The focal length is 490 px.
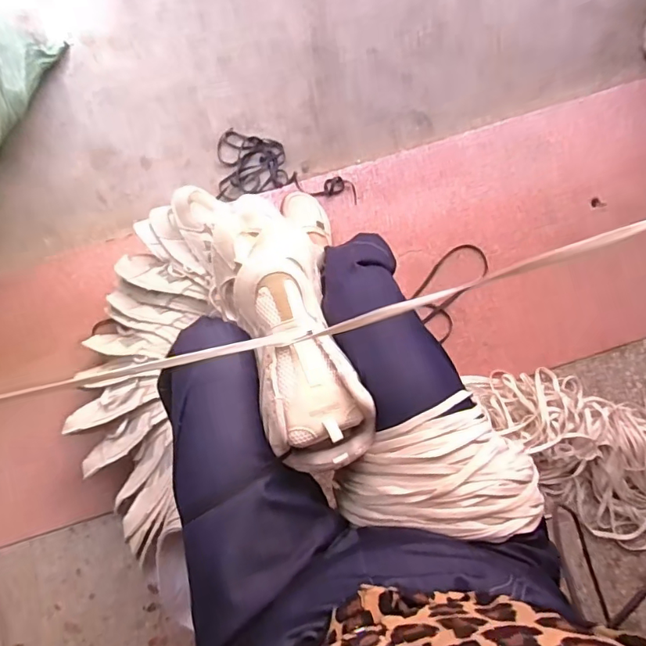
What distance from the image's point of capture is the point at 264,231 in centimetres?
59.2

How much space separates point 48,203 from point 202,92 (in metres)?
0.382

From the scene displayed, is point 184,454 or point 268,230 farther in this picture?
point 268,230

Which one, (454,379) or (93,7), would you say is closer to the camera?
(454,379)

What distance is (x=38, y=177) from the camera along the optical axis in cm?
98.5

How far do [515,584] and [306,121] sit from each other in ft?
2.947

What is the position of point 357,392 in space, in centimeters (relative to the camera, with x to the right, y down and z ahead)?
(3.3, 6.6, 46.1)

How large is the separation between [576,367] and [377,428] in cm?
62.6

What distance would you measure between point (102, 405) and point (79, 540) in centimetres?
29.0

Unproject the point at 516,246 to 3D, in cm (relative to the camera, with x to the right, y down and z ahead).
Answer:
(37.9, -14.9, 95.8)

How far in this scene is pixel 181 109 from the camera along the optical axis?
101.0 cm

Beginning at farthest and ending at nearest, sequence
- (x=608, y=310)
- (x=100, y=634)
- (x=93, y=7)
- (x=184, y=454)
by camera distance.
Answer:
(x=93, y=7), (x=608, y=310), (x=100, y=634), (x=184, y=454)

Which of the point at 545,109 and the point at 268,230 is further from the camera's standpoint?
the point at 545,109

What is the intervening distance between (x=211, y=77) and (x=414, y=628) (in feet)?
3.433

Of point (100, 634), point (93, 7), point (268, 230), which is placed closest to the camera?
point (268, 230)

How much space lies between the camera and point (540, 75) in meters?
1.042

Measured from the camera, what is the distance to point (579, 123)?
100.6 centimetres

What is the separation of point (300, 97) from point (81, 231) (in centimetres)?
51.7

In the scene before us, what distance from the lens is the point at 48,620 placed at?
857 millimetres

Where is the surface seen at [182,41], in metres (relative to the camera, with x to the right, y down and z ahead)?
(-0.300, -0.603, 1.046)

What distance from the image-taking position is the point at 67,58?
40.80 inches

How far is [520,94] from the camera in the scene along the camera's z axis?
1020 millimetres

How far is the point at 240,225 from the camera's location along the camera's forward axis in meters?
0.616
